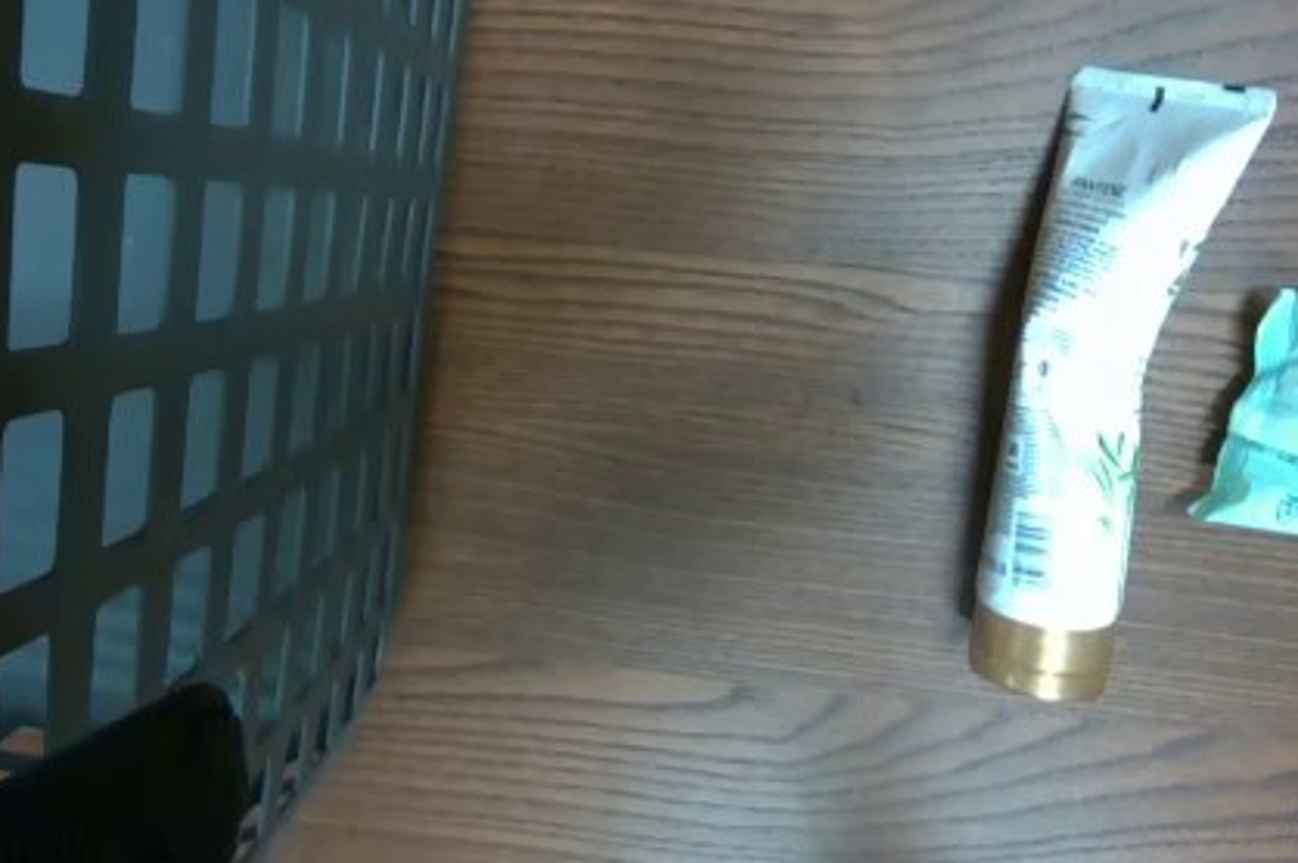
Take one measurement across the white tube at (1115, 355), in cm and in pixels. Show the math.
True size ≈ 20.3 cm
Endpoints: (1040, 693), (1176, 81)
Size in pixels = √((1176 - 1040)² + (693 - 81)²) = 627 px
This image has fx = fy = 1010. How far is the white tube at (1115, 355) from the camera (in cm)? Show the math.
Depth = focal length · true size / size in pixels = 1010 · 20.3 / 627 = 32.7 cm
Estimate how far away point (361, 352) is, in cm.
29.3
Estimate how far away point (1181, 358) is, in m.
0.364
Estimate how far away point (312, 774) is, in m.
0.295
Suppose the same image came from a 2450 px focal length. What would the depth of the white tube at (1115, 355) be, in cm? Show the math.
Depth = focal length · true size / size in pixels = 2450 · 20.3 / 627 = 79.3 cm
